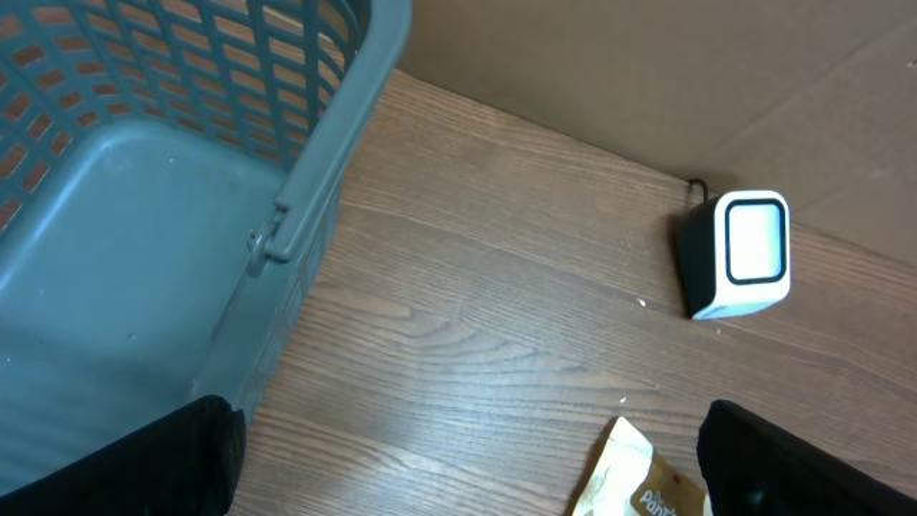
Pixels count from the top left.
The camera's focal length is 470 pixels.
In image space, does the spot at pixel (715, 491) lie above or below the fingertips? below
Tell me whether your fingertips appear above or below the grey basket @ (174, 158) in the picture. below
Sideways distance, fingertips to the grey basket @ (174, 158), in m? left by 0.27
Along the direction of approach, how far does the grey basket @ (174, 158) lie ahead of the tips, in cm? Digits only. 36
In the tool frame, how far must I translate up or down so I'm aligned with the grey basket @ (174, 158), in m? down by 0.03
